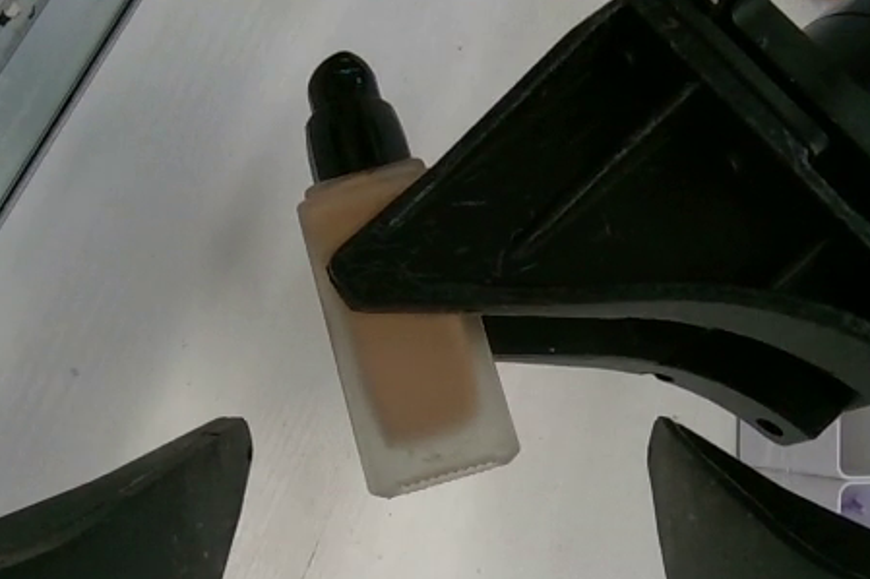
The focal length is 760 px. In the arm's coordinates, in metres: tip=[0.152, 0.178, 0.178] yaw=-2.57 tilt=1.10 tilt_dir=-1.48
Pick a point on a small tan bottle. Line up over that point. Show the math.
Small tan bottle: pixel (423, 390)
Where the gripper would land: (435, 437)
Offset right in the picture: about -0.001 m
Offset up in the picture: about 0.009 m
Picture right, in the arm's axes = (cos(yaw), sin(yaw)) = (cos(-2.57), sin(-2.57)) = (-0.841, -0.541)
Picture up, in the arm's axes = (-sin(yaw), cos(yaw)) = (0.541, -0.841)
Move = offset right * picture right + offset up * picture up = -0.001 * (-0.841, -0.541) + 0.009 * (0.541, -0.841) = (0.006, -0.007) m
New position = tip + move = (0.152, 0.178) + (0.006, -0.007) = (0.158, 0.171) m
Length of the move = sqrt(0.006^2 + (-0.007)^2) = 0.009 m
Lined up before moving (within 0.02 m)? 0.009 < 0.02, so yes
